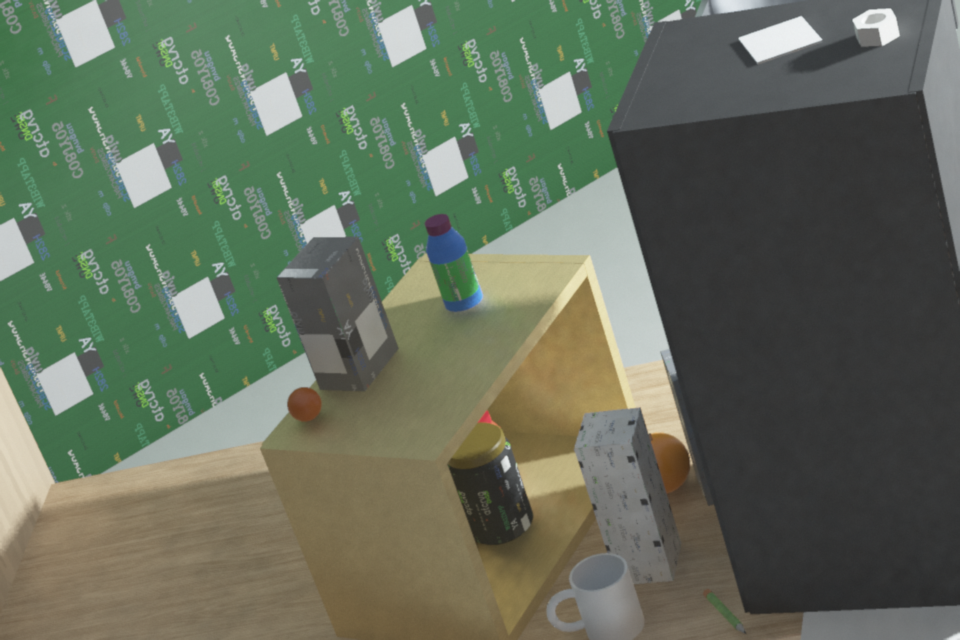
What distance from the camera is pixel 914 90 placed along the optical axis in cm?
205.3

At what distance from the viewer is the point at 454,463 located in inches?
103.54

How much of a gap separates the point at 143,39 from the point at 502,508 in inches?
81.53

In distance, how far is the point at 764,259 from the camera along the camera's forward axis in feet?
7.20

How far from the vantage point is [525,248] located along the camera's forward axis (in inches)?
196.10

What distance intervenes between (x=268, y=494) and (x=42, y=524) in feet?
1.13

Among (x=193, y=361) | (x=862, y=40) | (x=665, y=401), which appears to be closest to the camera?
(x=862, y=40)

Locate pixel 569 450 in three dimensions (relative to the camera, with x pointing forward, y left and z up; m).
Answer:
(2.814, -0.115, -0.167)

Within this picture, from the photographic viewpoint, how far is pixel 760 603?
2.45 meters

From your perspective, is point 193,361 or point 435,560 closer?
point 435,560

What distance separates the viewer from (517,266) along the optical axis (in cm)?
270.0

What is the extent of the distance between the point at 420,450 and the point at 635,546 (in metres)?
0.30

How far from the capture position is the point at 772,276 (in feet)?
7.23

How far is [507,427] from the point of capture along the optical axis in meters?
2.89

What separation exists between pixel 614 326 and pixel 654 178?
2.42 metres

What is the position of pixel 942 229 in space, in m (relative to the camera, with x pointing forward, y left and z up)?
(2.123, -0.447, 0.088)

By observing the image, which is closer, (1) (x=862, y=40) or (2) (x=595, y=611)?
(1) (x=862, y=40)

